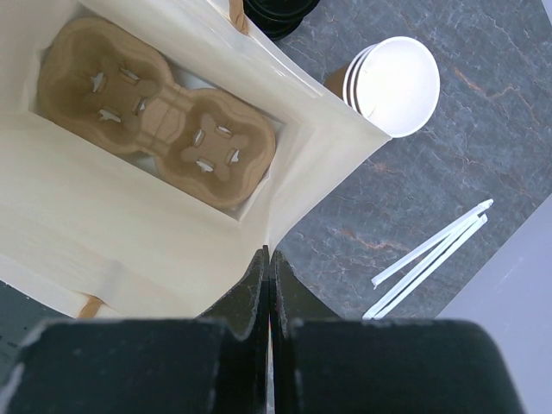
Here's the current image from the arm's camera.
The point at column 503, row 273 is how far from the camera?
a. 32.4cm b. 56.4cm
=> b. 56.4cm
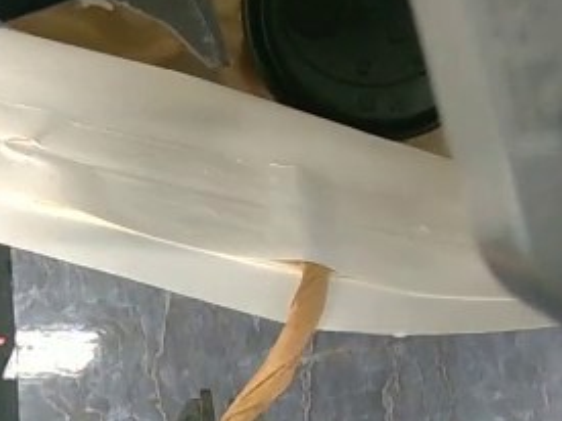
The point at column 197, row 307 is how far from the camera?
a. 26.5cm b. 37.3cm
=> b. 37.3cm
